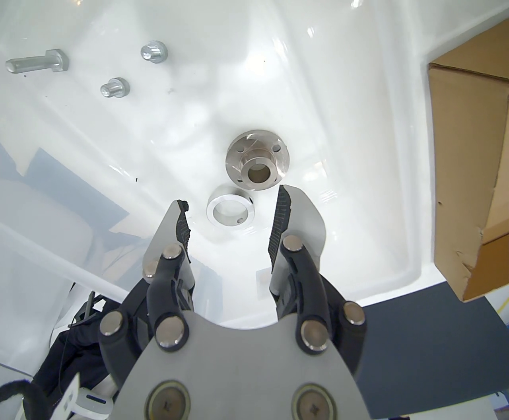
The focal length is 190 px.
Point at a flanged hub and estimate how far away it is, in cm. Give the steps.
Position in the image: (257, 160)
Endpoints: (225, 160), (289, 160)
Apparent size = 289 - 225 = 64 px
True size ≈ 5.5 cm
Distance from the camera = focal length · true size / apparent size = 190 · 5.5 / 64 = 16.3 cm
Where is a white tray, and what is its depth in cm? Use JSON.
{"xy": [358, 118], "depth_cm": 14.9}
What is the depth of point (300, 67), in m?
0.128
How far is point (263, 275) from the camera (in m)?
0.304
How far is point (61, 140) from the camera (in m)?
0.160
